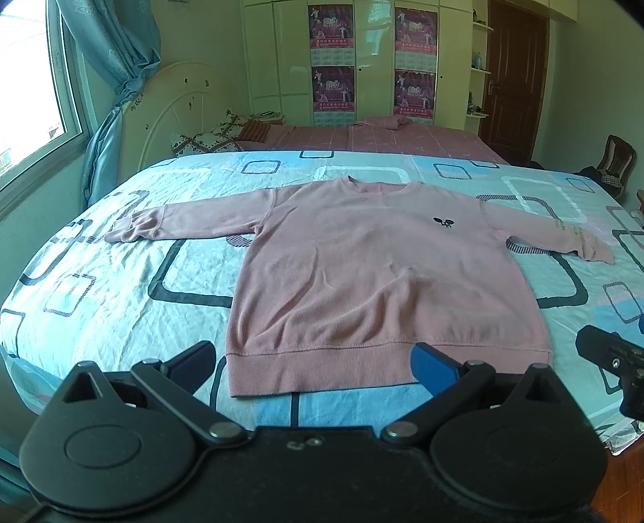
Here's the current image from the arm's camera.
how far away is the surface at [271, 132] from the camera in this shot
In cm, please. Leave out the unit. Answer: 207.3
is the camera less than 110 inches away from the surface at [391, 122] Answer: yep
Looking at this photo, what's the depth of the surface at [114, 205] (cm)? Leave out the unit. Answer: 67.7
